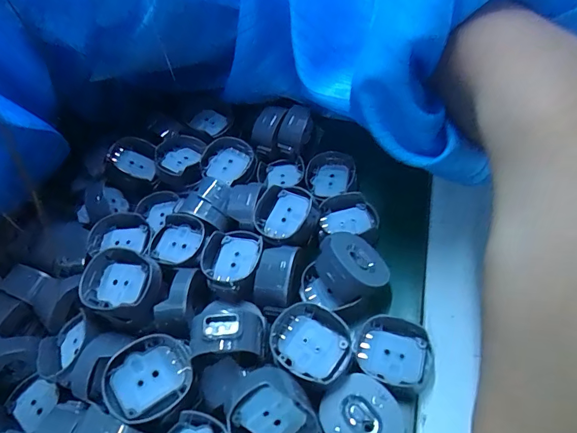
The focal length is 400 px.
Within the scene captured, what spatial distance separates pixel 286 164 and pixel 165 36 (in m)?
0.085

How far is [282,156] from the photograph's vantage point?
0.218 meters

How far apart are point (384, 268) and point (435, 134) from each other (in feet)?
0.185

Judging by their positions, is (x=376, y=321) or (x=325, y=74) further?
(x=325, y=74)

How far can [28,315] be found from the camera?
175mm

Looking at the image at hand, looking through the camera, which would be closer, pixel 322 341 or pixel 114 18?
pixel 322 341

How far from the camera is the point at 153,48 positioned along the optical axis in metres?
0.197

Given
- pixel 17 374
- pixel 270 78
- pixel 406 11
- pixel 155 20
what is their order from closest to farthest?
1. pixel 406 11
2. pixel 17 374
3. pixel 155 20
4. pixel 270 78

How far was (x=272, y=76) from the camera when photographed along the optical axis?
0.695 feet

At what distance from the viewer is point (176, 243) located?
0.181 meters

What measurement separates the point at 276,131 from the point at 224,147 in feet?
0.097

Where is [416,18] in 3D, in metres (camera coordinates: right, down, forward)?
(0.037, -0.058, 0.118)

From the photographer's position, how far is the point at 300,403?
0.423ft

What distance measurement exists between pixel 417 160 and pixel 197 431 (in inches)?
4.67

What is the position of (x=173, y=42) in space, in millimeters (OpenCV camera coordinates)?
(-56, -85, 196)

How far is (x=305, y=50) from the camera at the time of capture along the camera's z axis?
0.179 metres

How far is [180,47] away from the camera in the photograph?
199 millimetres

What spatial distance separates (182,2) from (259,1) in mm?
35

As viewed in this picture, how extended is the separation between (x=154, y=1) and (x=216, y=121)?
0.220 ft

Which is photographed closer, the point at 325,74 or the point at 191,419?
the point at 191,419

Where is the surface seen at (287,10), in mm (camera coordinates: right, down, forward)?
(-1, -91, 178)

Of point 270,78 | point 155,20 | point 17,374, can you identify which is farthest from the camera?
point 270,78

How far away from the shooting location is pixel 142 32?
0.190 metres
